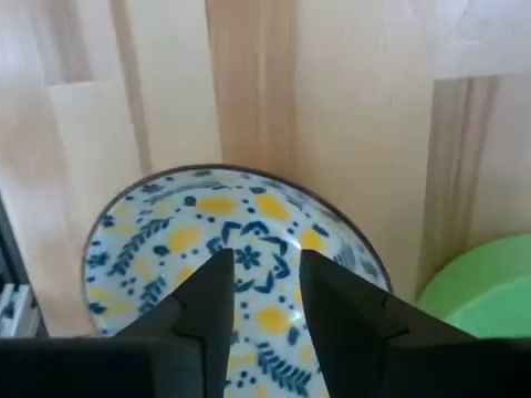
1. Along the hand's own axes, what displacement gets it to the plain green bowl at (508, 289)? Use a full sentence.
I can touch the plain green bowl at (508, 289) with my fingertips by moving 81 mm to the right, 13 mm down and 5 mm forward.
